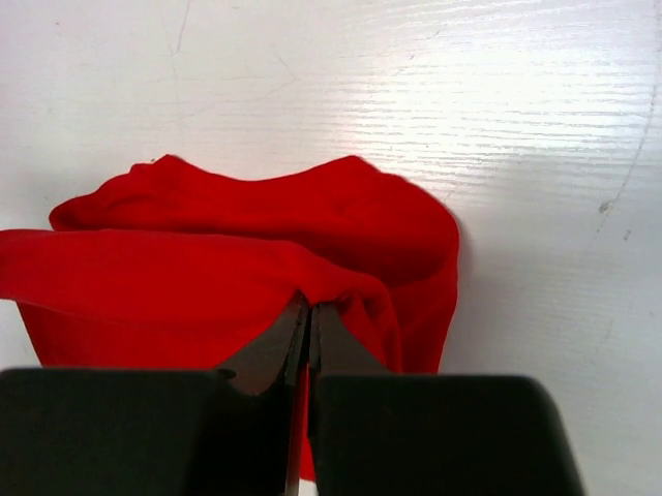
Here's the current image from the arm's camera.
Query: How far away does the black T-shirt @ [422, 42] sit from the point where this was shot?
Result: not in view
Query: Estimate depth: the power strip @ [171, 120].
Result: can't see any power strip
Query: Range to the spot at pixel [634, 173]?
Result: 17.0 centimetres
Query: Does this frame include the red t-shirt? Return a boolean.
Result: true
